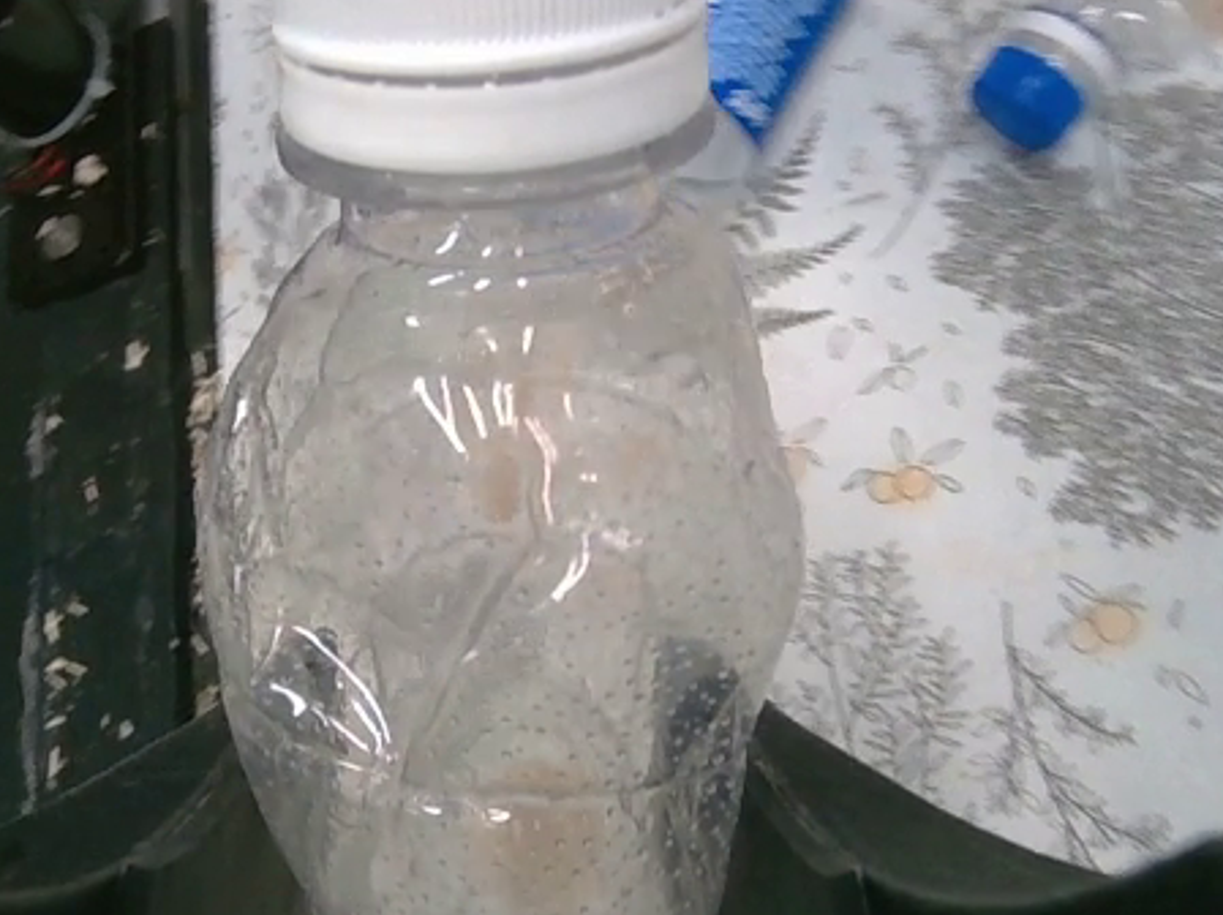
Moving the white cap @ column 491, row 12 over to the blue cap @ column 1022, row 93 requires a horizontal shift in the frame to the right.
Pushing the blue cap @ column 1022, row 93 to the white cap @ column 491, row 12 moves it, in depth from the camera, closer
